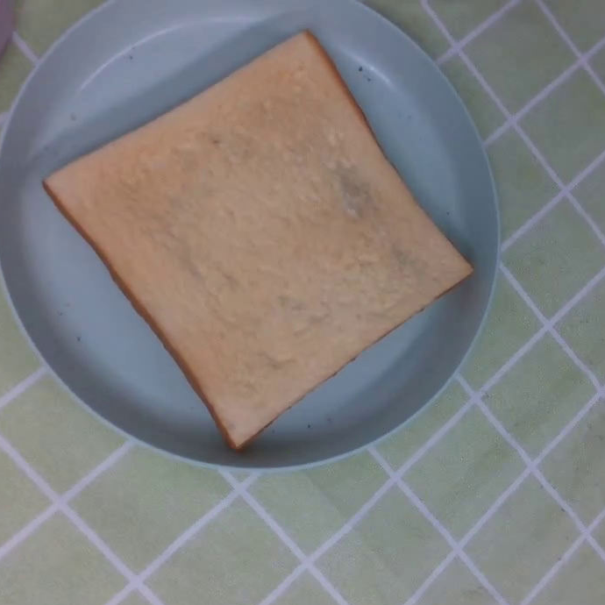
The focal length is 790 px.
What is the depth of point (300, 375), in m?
0.296
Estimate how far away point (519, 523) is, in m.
0.338
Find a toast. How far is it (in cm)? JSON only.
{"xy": [249, 217], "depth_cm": 29.8}
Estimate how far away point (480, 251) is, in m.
0.333
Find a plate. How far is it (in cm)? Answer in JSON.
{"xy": [152, 49], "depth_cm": 30.6}
